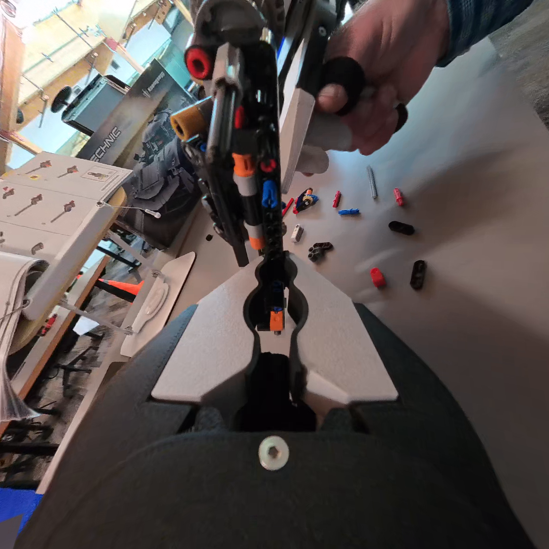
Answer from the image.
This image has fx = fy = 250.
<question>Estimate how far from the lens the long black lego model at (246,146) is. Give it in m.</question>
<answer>around 0.08 m</answer>
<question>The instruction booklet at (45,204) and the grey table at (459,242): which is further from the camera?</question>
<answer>the instruction booklet</answer>
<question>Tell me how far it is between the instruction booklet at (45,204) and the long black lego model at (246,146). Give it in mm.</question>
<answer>around 529 mm</answer>
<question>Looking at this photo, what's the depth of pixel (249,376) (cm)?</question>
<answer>around 7 cm</answer>
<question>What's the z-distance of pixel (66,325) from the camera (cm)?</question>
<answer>around 139 cm</answer>
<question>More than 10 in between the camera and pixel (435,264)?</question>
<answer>no</answer>
